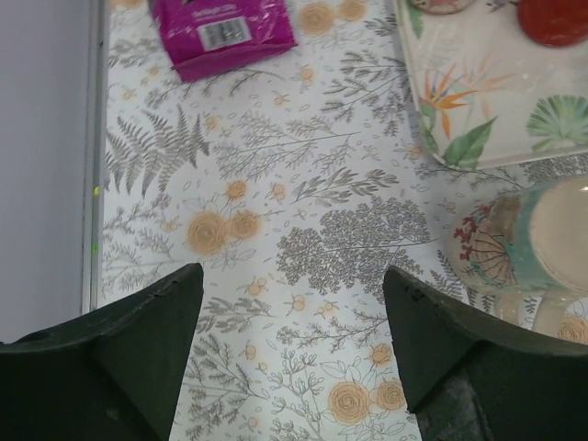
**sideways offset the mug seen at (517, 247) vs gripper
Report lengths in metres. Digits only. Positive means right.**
0.145

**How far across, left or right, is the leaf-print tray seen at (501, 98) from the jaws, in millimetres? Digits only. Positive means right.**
208

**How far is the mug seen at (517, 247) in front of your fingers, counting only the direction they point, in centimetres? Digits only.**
5.6

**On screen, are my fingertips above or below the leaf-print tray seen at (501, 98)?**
below

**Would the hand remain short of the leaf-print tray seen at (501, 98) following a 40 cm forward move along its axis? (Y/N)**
N

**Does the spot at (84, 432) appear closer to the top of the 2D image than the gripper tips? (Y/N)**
N

